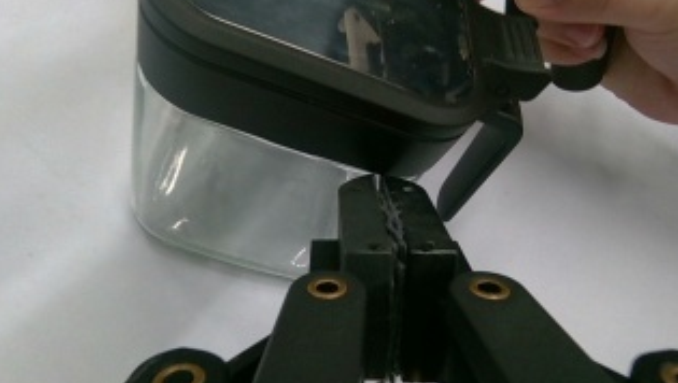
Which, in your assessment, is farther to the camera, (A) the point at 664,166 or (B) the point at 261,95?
(A) the point at 664,166

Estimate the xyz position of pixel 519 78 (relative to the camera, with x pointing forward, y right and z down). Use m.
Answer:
(0.119, 0.045, -0.028)

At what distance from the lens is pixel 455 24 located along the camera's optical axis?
0.12 m

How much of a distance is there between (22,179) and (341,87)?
0.358 ft

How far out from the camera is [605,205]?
0.810 ft

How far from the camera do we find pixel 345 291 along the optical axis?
2.75 inches

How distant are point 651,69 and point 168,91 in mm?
203

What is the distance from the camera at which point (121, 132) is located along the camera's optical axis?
0.16 m

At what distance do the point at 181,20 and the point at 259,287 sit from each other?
9.0 cm

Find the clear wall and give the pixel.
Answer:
[220,192]

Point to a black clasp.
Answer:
(481, 160)

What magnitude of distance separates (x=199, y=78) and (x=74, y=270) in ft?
0.25

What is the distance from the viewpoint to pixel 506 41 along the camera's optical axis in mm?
123

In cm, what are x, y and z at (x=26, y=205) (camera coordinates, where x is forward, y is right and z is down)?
(13.7, -9.3, 0.4)

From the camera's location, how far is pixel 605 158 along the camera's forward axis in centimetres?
27.2

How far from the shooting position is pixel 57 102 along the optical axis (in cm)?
16.0

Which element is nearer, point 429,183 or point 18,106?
point 18,106

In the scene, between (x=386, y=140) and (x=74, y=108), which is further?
(x=74, y=108)

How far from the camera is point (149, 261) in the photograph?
0.14 m
